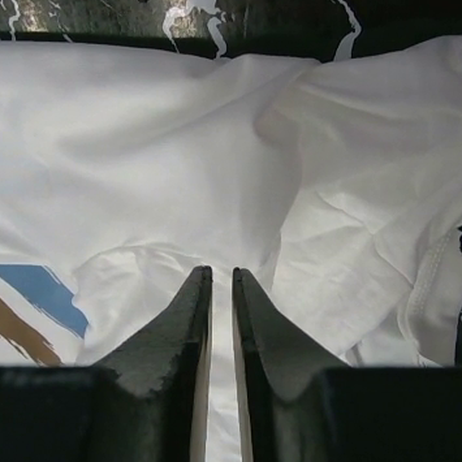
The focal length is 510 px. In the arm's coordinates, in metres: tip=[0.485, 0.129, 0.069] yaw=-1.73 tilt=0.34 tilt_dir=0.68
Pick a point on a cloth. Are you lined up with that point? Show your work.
Cloth: pixel (119, 168)
Where the gripper would land: (242, 218)
Gap right in the image ≈ -0.054 m
Gap up in the image ≈ -0.001 m
Image right, in the arm's axes = (cos(yaw), sin(yaw)) = (cos(-1.73), sin(-1.73)) = (-0.159, -0.987)
Image up, in the arm's axes = (-sin(yaw), cos(yaw)) = (0.987, -0.159)
Move = gap right × image right + gap up × image up = -0.054 × (-0.159, -0.987) + (-0.001) × (0.987, -0.159) = (0.008, 0.053) m
Goal = tip + move = (0.485, 0.129) + (0.008, 0.053) = (0.493, 0.182) m
Length of the move = √(0.008² + 0.053²) = 0.054 m
Lined up (within 0.02 m)? 0.054 ≥ 0.02, so no
